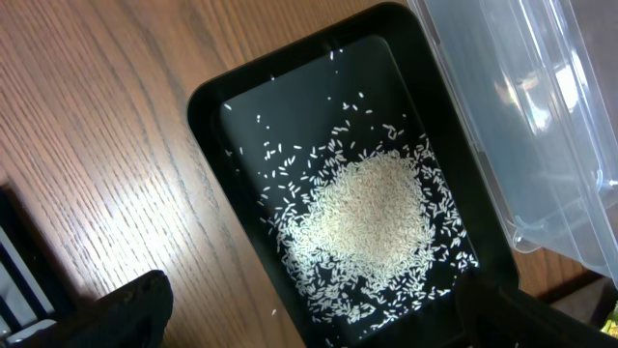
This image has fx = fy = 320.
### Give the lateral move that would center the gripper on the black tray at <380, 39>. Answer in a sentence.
To be in line with the black tray at <380, 39>, the fingertips should slide 59 millimetres right.

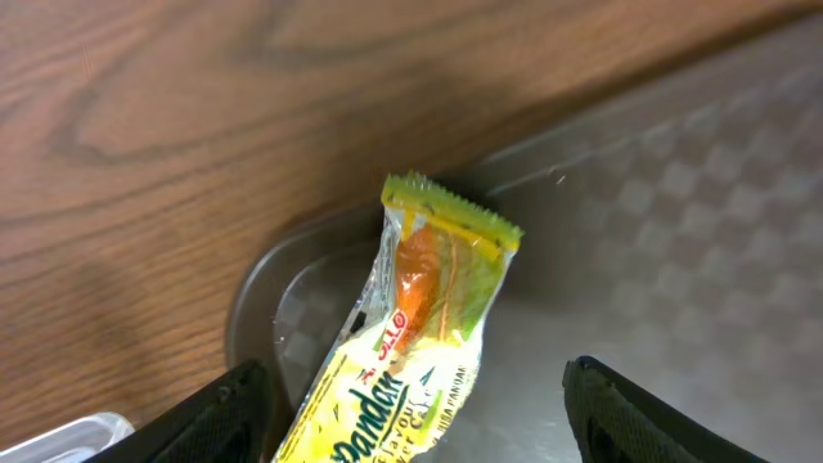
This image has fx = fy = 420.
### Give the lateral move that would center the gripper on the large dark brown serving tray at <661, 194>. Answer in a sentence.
To be in line with the large dark brown serving tray at <661, 194>, the fingertips should slide 97 millimetres right.

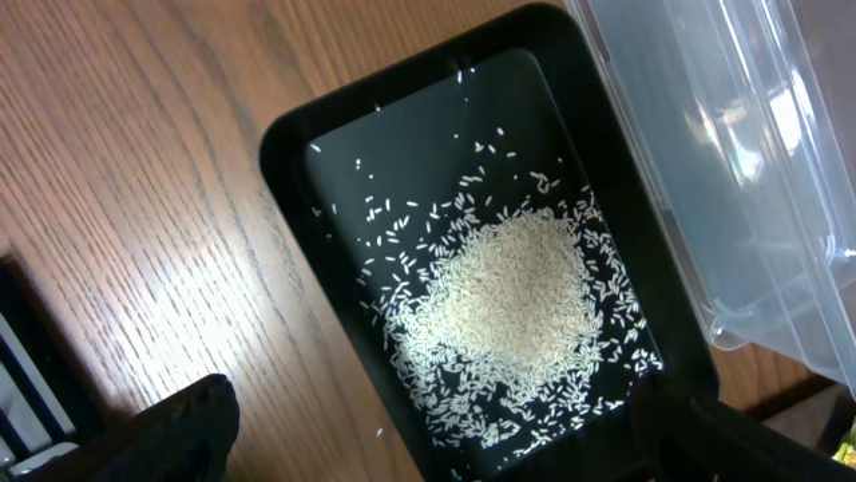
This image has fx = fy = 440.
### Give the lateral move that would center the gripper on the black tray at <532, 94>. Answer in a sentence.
To be in line with the black tray at <532, 94>, the fingertips should slide 63 millimetres right.

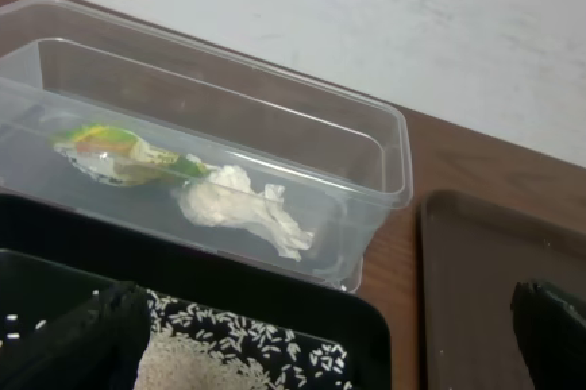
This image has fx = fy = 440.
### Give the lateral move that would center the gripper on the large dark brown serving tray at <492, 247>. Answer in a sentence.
To be in line with the large dark brown serving tray at <492, 247>, the fingertips should slide 159 millimetres right.

